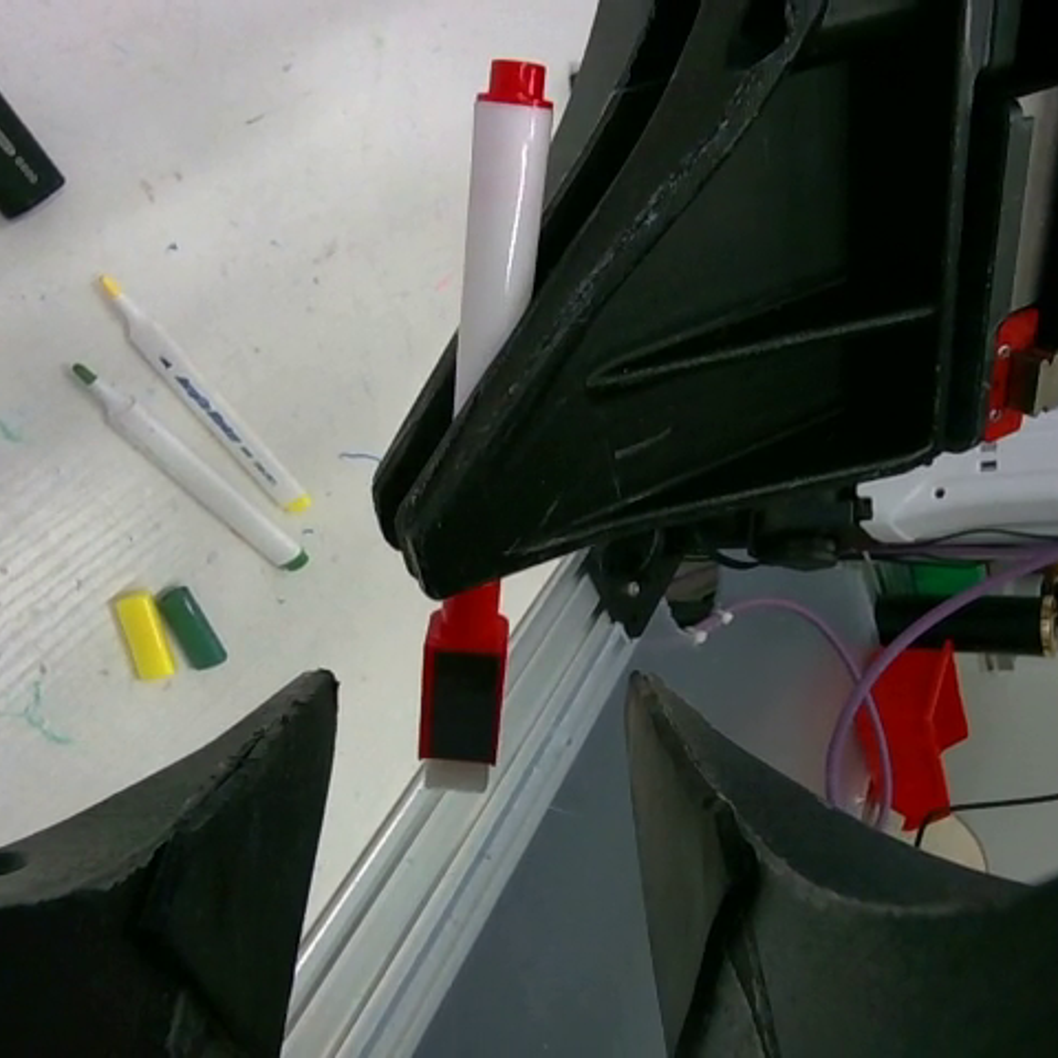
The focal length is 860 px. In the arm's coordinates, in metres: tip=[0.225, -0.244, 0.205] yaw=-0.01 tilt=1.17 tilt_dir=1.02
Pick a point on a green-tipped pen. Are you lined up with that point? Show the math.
Green-tipped pen: pixel (188, 466)
Where the gripper would land if it went straight down: (24, 638)
Offset right in the image ≈ 0.051 m
Offset up in the image ≈ 0.062 m
Image right, in the arm's axes = (cos(yaw), sin(yaw)) = (cos(-0.01), sin(-0.01)) = (1.000, -0.010)
Image up, in the arm's axes = (-sin(yaw), cos(yaw)) = (0.010, 1.000)
Move = offset right × image right + offset up × image up = 0.051 × (1.000, -0.010) + 0.062 × (0.010, 1.000) = (0.052, 0.061) m
New position = tip + move = (0.225, -0.244) + (0.052, 0.061) = (0.277, -0.183) m
Length of the move = √(0.052² + 0.061²) = 0.080 m
Lined up (within 0.02 m)? 0.080 ≥ 0.02, so no
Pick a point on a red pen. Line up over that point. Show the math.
Red pen: pixel (503, 243)
Where the gripper would land if it went straight down: (24, 638)
Offset right in the image ≈ -0.031 m, after correcting for the viewing angle (in raw pixels, the point is right of the landing spot)
Offset up in the image ≈ 0.060 m
Image right, in the arm's axes = (cos(yaw), sin(yaw)) = (cos(-0.01), sin(-0.01)) = (1.000, -0.010)
Image up, in the arm's axes = (-sin(yaw), cos(yaw)) = (0.010, 1.000)
Move = offset right × image right + offset up × image up = -0.031 × (1.000, -0.010) + 0.060 × (0.010, 1.000) = (-0.030, 0.060) m
New position = tip + move = (0.225, -0.244) + (-0.030, 0.060) = (0.195, -0.184) m
Length of the move = √((-0.030)² + 0.060²) = 0.067 m
Already lined up (within 0.02 m)? 0.067 ≥ 0.02, so no
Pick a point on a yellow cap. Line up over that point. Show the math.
Yellow cap: pixel (144, 635)
Where the gripper would land if it went straight down: (24, 638)
Offset right in the image ≈ 0.037 m
Offset up in the image ≈ -0.001 m
Image right, in the arm's axes = (cos(yaw), sin(yaw)) = (cos(-0.01), sin(-0.01)) = (1.000, -0.010)
Image up, in the arm's axes = (-sin(yaw), cos(yaw)) = (0.010, 1.000)
Move = offset right × image right + offset up × image up = 0.037 × (1.000, -0.010) + (-0.001) × (0.010, 1.000) = (0.037, -0.001) m
New position = tip + move = (0.225, -0.244) + (0.037, -0.001) = (0.262, -0.245) m
Length of the move = √(0.037² + (-0.001)²) = 0.037 m
Already lined up (within 0.02 m)? 0.037 ≥ 0.02, so no
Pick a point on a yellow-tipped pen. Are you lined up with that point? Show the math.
Yellow-tipped pen: pixel (203, 397)
Where the gripper would land if it went straight down: (24, 638)
Offset right in the image ≈ 0.056 m
Offset up in the image ≈ 0.088 m
Image right, in the arm's axes = (cos(yaw), sin(yaw)) = (cos(-0.01), sin(-0.01)) = (1.000, -0.010)
Image up, in the arm's axes = (-sin(yaw), cos(yaw)) = (0.010, 1.000)
Move = offset right × image right + offset up × image up = 0.056 × (1.000, -0.010) + 0.088 × (0.010, 1.000) = (0.057, 0.087) m
New position = tip + move = (0.225, -0.244) + (0.057, 0.087) = (0.282, -0.157) m
Length of the move = √(0.057² + 0.087²) = 0.104 m
Lined up (within 0.02 m)? 0.104 ≥ 0.02, so no
